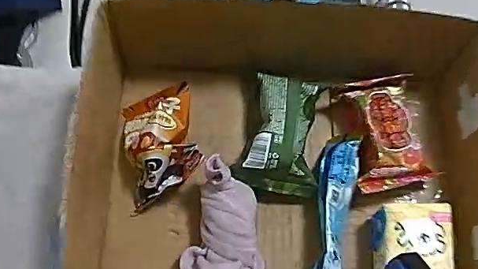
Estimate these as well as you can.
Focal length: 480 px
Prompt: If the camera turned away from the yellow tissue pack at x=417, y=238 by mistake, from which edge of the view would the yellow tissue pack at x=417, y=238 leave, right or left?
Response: Right.

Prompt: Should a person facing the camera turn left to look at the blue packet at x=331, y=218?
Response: Yes.

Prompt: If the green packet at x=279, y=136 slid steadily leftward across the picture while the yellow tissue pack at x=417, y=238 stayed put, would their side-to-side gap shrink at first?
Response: No.

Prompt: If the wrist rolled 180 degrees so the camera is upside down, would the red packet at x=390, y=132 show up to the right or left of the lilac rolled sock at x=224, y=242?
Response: Left.

